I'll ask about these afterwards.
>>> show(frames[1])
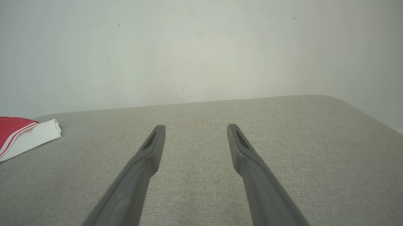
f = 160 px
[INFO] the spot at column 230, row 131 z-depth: 0.103 m
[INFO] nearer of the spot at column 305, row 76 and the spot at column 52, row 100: The spot at column 305, row 76
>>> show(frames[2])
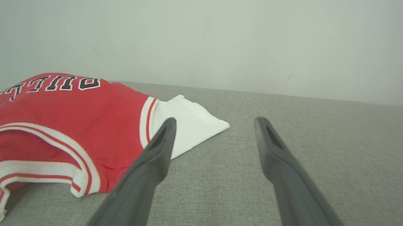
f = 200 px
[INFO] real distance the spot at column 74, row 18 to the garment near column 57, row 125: 0.467 m
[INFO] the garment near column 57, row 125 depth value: 0.220 m
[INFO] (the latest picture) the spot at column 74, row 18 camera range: 0.545 m
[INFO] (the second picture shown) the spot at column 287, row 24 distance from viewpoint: 0.530 m
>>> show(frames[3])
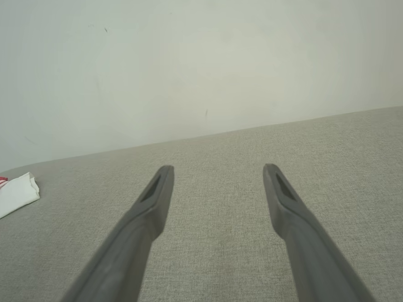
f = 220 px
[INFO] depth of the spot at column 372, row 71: 0.483 m
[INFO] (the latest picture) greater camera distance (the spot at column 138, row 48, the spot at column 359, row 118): The spot at column 138, row 48
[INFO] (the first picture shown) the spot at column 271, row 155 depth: 0.238 m
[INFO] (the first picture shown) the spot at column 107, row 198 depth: 0.060 m
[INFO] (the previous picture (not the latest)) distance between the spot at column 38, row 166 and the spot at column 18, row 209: 0.044 m
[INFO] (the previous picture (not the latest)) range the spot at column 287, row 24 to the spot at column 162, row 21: 0.348 m
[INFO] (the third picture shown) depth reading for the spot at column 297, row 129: 0.390 m
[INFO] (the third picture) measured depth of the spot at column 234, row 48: 0.531 m
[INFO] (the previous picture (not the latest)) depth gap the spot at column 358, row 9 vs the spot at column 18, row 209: 0.316 m
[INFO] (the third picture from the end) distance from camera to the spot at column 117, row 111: 0.447 m
